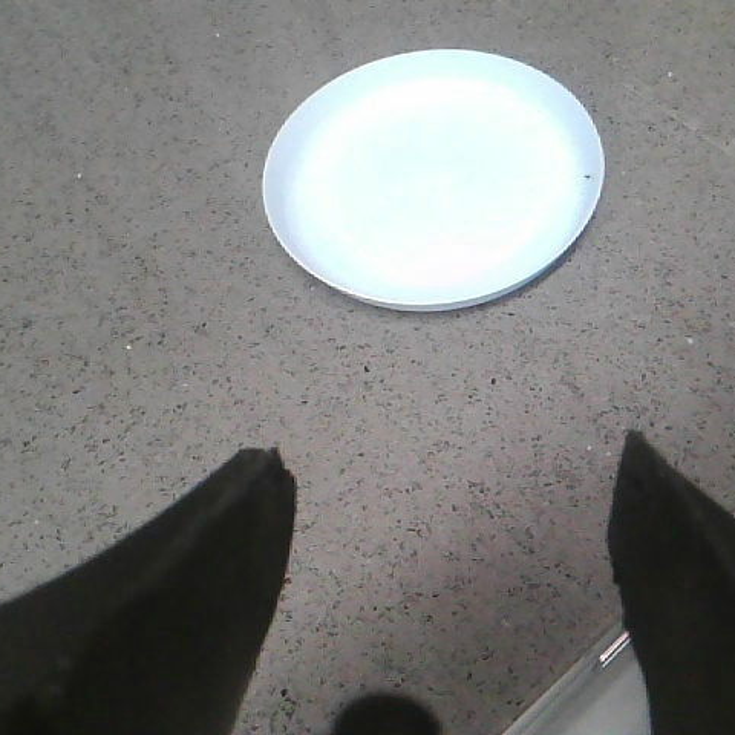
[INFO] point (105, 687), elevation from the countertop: 24 cm
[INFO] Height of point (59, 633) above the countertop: 25 cm
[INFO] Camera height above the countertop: 31 cm
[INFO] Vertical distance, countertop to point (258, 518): 21 cm
